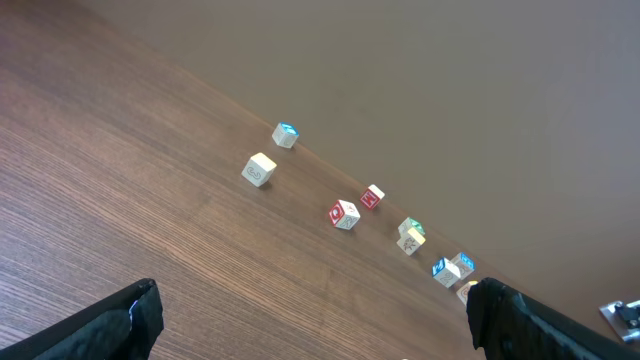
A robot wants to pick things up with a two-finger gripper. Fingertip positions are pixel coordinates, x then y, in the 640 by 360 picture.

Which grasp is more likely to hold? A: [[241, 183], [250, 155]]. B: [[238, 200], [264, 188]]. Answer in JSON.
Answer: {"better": "A", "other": "finger_hits_object"}

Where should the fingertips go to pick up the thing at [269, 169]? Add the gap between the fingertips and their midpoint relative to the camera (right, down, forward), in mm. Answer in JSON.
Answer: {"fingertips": [[242, 162], [271, 186]], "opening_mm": 52, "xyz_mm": [-88, -8, 442]}

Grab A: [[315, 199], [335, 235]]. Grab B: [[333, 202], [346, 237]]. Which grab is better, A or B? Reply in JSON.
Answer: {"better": "B", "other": "misses"}

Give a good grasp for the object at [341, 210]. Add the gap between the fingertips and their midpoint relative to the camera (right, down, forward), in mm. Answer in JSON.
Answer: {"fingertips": [[331, 202], [351, 237]], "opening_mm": 70, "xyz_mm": [29, 56, 480]}

